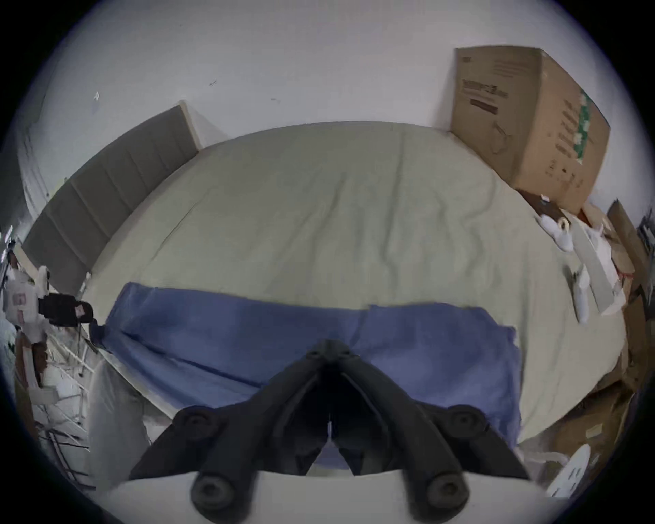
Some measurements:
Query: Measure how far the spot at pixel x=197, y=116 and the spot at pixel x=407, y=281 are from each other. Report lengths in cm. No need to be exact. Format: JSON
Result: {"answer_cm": 139}
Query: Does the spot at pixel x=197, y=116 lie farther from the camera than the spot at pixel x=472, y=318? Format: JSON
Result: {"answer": true}
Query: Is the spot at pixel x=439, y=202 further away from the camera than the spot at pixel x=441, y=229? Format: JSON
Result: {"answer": true}
